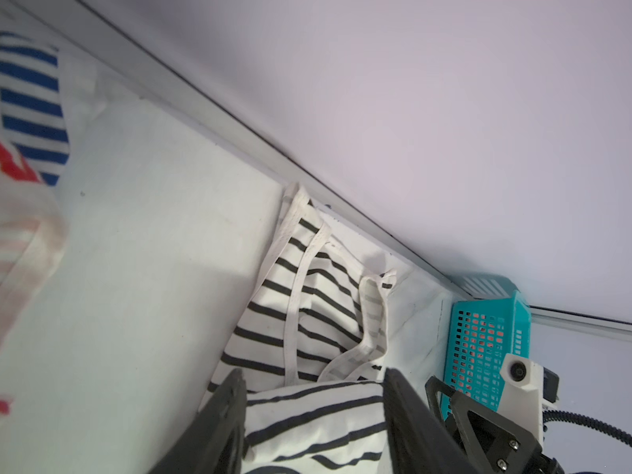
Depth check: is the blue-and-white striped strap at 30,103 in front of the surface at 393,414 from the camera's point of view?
Nope
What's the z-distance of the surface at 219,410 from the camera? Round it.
7 cm
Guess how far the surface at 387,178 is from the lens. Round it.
21 cm
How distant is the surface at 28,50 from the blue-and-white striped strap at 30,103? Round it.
2 cm
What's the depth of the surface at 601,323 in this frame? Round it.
56 cm
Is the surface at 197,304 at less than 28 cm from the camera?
Yep
